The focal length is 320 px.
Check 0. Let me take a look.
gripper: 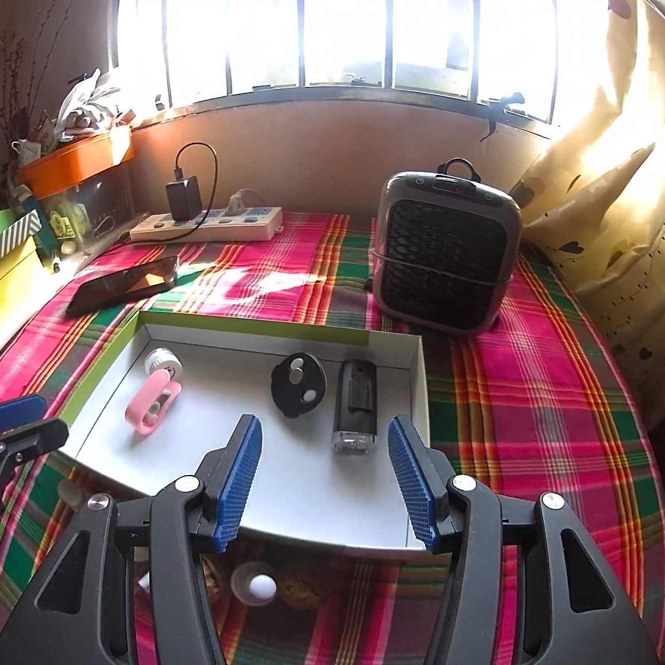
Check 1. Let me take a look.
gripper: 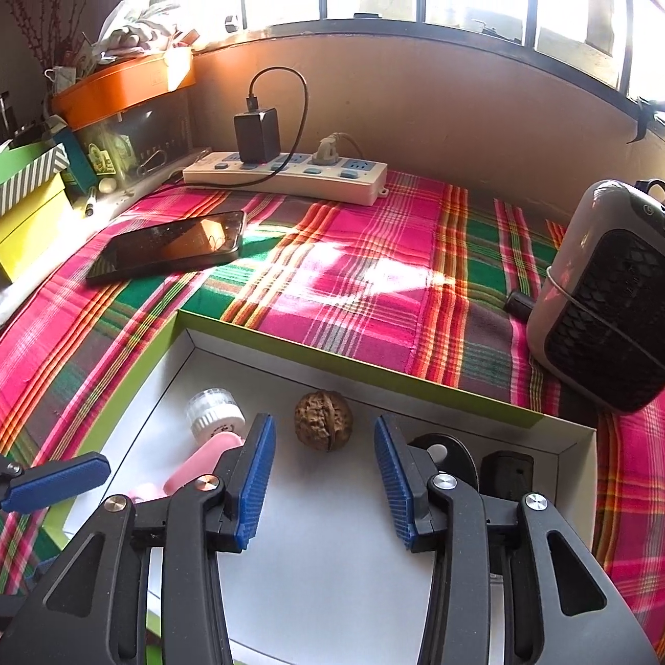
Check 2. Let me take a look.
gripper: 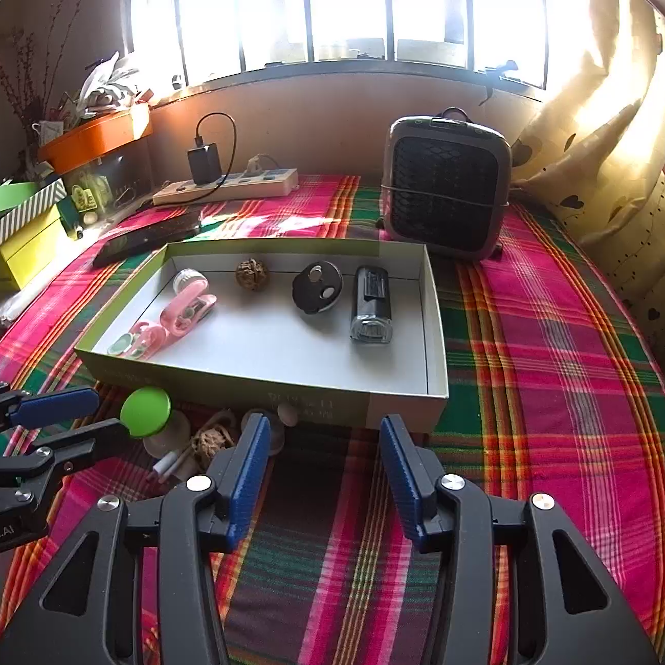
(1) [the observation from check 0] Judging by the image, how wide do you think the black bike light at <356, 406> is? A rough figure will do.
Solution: 1in.
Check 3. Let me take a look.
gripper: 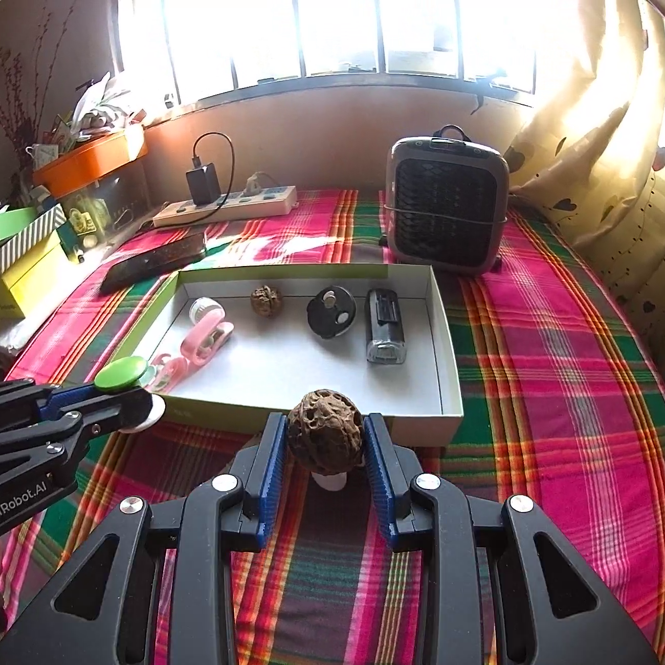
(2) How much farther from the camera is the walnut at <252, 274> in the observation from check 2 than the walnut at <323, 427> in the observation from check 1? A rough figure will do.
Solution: 4in.
